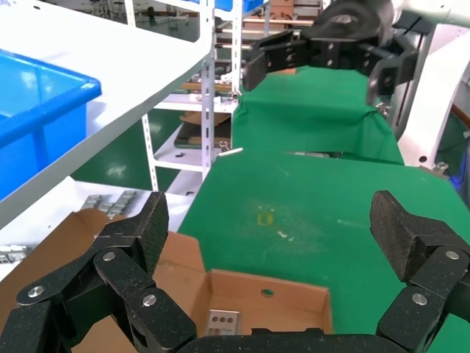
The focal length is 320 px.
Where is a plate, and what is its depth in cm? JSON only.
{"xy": [221, 322], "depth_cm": 44.7}
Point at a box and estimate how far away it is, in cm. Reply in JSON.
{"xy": [264, 301], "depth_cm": 47.7}
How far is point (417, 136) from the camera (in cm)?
180.2
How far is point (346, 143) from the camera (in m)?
1.337
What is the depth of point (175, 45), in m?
0.672
